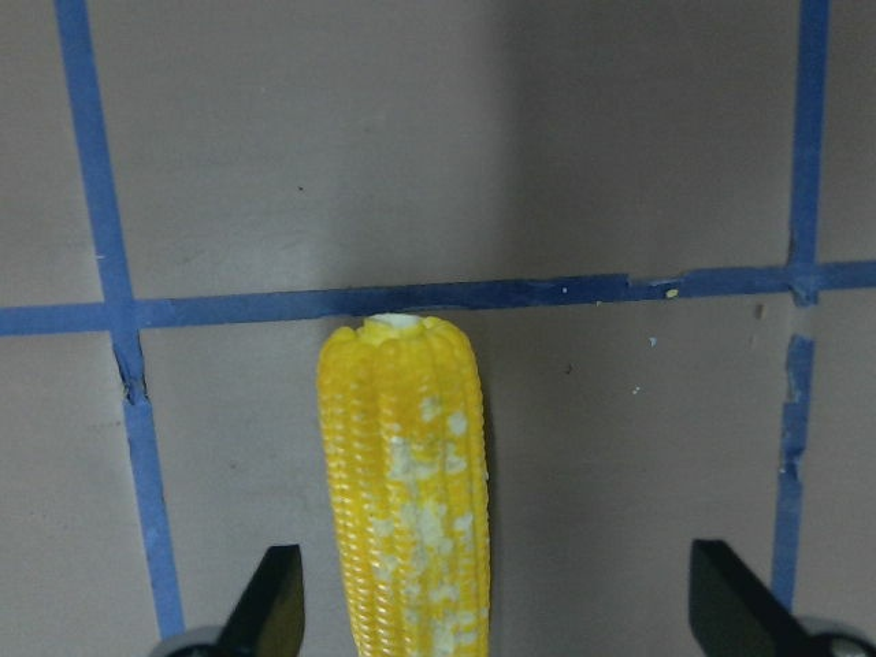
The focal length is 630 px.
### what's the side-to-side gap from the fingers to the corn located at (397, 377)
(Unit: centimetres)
2.5 left

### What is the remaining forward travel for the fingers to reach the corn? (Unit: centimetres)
2.4

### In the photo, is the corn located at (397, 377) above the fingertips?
yes

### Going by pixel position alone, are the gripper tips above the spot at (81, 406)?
no

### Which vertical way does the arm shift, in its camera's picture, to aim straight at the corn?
up

